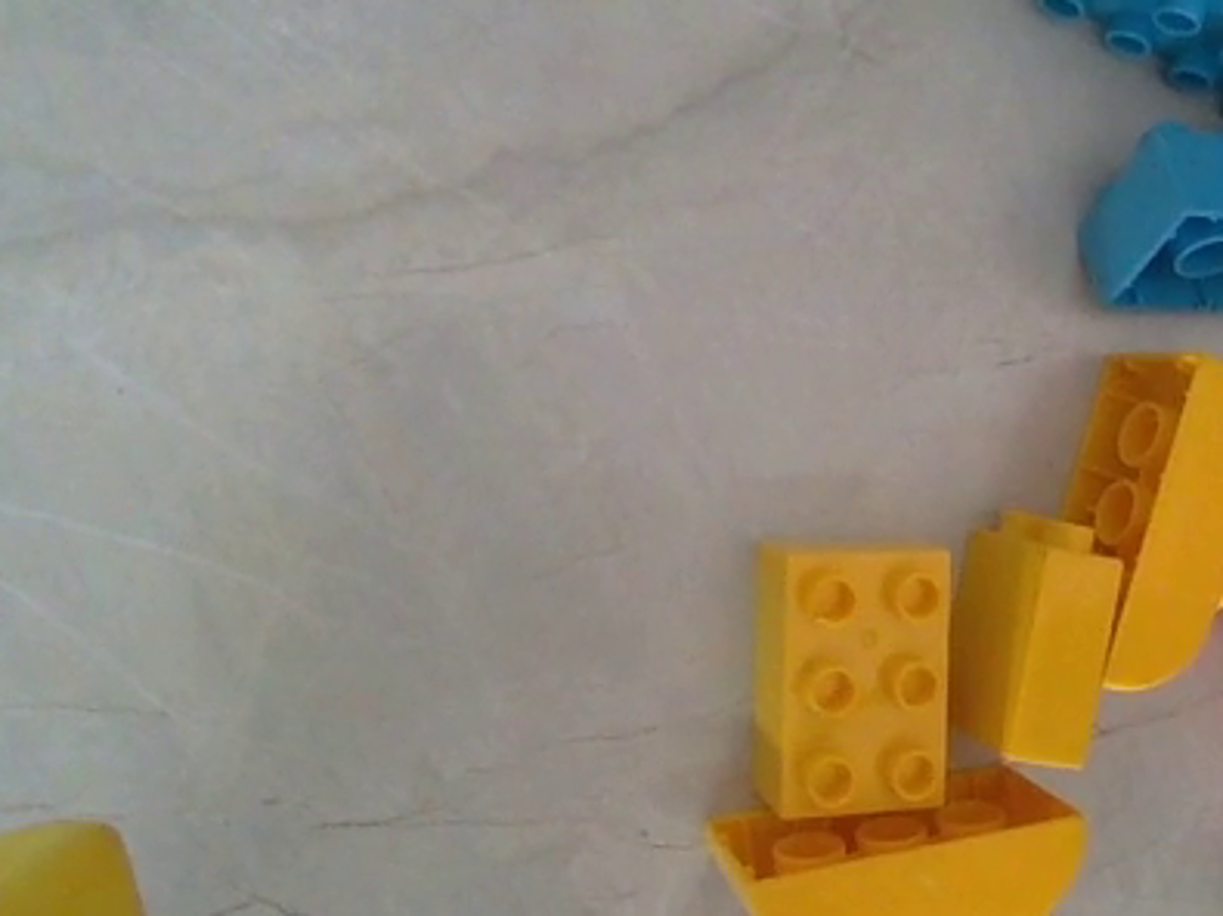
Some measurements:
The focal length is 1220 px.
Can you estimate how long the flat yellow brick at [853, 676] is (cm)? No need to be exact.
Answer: 5
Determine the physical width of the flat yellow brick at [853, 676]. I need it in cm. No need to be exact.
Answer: 3
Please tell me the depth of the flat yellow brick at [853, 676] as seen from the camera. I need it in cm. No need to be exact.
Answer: 21
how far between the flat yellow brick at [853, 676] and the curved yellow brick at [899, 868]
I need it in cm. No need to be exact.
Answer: 3
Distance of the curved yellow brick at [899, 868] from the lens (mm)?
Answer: 208
